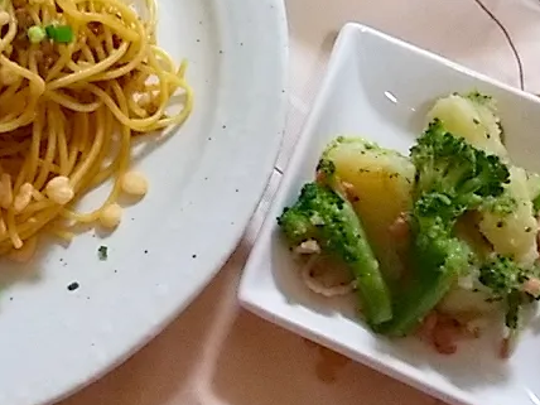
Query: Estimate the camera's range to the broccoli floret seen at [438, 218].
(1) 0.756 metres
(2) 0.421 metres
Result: 2
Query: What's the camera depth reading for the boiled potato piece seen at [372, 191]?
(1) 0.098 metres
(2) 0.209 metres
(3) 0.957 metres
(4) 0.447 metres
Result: 4
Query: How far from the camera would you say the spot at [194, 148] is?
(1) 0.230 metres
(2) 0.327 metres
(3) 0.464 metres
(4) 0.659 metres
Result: 3
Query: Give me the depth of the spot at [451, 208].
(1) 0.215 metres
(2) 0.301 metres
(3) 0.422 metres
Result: 3
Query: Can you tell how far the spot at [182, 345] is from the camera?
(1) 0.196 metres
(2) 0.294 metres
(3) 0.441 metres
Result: 3
